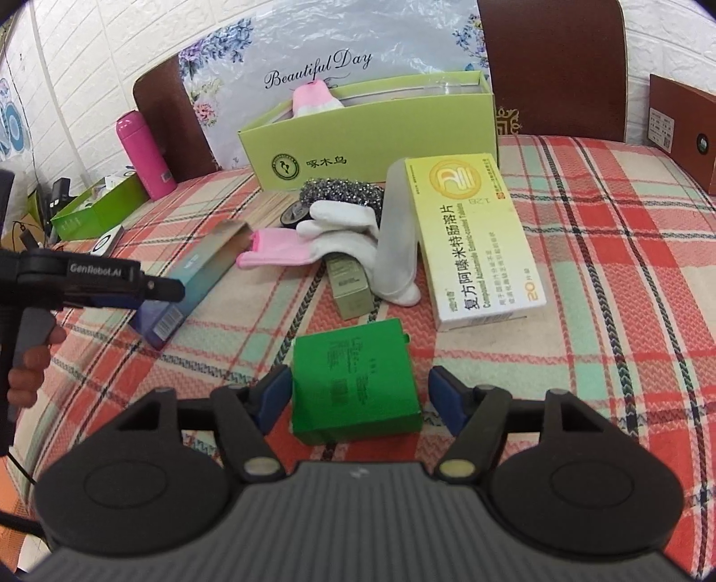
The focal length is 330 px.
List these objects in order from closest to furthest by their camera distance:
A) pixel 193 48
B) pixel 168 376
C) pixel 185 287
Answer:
pixel 168 376
pixel 185 287
pixel 193 48

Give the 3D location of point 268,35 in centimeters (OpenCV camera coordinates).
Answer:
(-13.5, -37.9, 37.1)

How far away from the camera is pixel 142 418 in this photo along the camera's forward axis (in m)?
0.070

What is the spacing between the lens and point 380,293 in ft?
0.695

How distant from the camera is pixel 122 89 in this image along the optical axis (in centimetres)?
48.8

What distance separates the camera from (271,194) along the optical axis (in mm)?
383

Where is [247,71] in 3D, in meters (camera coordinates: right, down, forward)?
(-0.176, -0.346, 0.418)

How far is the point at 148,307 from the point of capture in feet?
0.783

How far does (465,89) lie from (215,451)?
46.6 centimetres

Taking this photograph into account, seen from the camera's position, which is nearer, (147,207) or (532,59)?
(532,59)

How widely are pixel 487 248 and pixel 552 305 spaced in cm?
5.8

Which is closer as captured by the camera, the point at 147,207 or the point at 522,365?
the point at 522,365

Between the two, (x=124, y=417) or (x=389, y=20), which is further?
(x=389, y=20)

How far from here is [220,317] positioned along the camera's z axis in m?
0.247

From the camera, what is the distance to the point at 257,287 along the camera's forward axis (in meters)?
0.263

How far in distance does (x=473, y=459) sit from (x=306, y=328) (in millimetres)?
168

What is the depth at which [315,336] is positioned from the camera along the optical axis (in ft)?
0.508

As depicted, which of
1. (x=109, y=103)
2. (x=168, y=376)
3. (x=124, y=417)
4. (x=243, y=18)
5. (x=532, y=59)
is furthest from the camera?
(x=109, y=103)

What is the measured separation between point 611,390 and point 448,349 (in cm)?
9.9

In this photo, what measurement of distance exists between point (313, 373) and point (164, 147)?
2.162 ft

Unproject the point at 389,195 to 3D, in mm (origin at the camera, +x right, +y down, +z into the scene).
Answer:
(24, -75, 254)

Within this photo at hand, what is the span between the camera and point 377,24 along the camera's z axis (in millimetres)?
337

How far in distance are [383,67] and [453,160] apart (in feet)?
0.894
